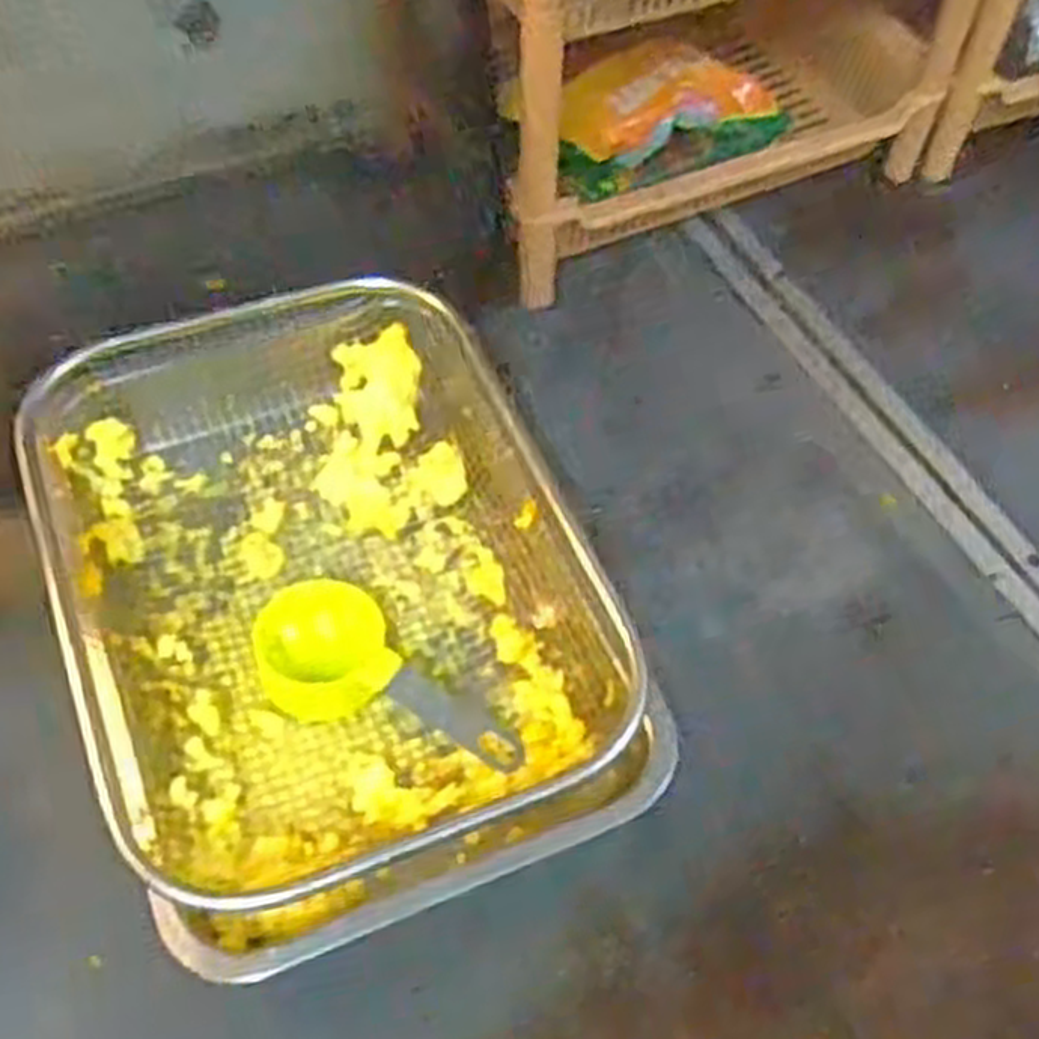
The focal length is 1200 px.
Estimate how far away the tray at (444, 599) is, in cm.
54.3
